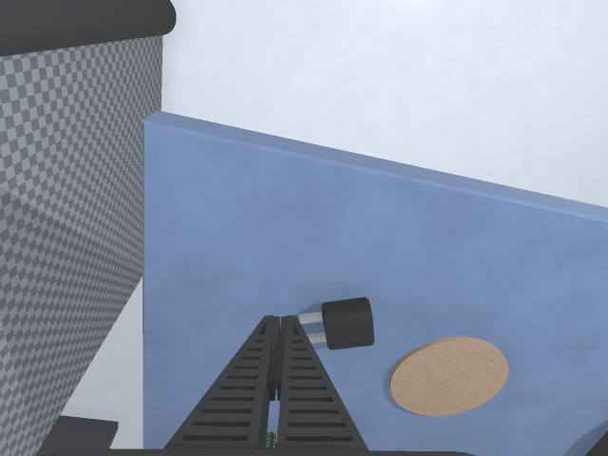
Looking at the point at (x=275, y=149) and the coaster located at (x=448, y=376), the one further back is the coaster located at (x=448, y=376).
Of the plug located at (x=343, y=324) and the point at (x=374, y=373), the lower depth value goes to the plug located at (x=343, y=324).
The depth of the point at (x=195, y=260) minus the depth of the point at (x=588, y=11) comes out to -0.622 metres.
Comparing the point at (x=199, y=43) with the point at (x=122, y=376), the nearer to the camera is the point at (x=199, y=43).
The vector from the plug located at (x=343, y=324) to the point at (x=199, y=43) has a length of 0.883 metres.
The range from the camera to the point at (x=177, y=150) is 0.215 metres.
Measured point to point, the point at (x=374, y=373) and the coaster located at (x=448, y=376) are 0.065 metres apart.
